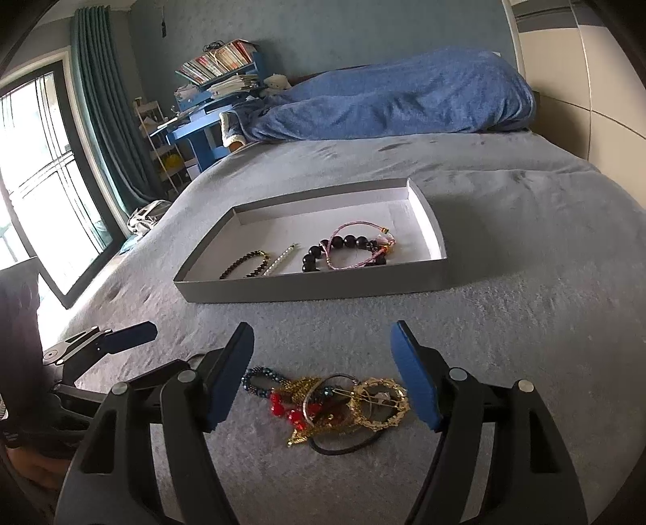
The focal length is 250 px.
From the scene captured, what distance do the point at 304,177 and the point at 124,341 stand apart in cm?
49.2

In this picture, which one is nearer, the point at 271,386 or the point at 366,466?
the point at 366,466

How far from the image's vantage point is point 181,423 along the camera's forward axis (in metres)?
0.05

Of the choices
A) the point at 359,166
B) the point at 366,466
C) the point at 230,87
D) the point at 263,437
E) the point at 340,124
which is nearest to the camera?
the point at 366,466

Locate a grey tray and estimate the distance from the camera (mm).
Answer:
(323, 288), 224 mm

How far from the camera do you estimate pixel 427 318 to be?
190 millimetres

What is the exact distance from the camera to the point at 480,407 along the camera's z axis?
54mm

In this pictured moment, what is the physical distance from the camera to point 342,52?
124.7 cm

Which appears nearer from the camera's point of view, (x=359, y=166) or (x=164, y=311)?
(x=164, y=311)

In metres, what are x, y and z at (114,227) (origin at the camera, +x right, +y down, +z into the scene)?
(-1.754, -0.323, 1.560)

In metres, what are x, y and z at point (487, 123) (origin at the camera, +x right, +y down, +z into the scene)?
(0.614, -0.518, 0.646)

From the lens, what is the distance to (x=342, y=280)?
21.4 cm

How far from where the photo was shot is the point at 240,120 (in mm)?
960

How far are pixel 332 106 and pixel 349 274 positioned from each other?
3.164ft

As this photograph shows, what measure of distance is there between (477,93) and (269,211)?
0.89 metres

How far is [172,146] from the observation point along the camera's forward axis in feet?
5.91

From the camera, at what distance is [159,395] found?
2.55 inches

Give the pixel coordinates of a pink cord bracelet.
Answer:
[354, 246]

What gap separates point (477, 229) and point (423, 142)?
1.599ft
